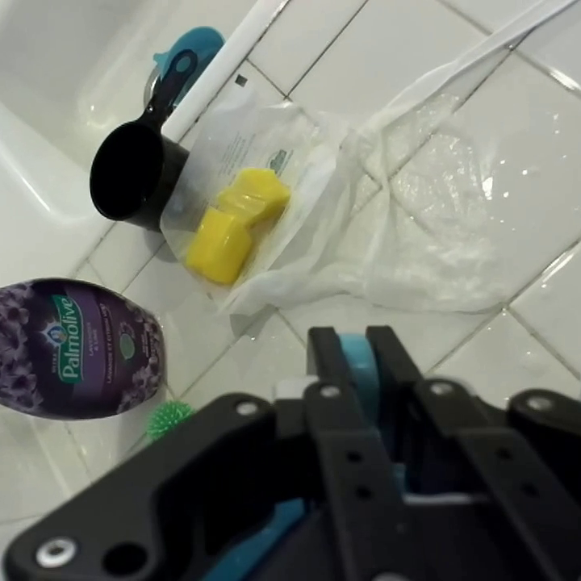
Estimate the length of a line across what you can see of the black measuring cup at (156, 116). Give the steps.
True span ~ 13.5 cm
Edge pixels: (116, 219), (183, 50)
Apparent span = sqrt((183 - 116)**2 + (219 - 50)**2) = 182 px
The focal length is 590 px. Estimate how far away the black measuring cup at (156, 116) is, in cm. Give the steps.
Distance = focal length * true span / apparent span = 590 * 13.5 / 182 = 43.8 cm
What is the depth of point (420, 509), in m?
0.09
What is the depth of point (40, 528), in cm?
8.9
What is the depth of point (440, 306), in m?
0.36
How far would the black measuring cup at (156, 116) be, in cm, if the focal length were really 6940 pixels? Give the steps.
Distance = focal length * true span / apparent span = 6940 * 13.5 / 182 = 514.8 cm
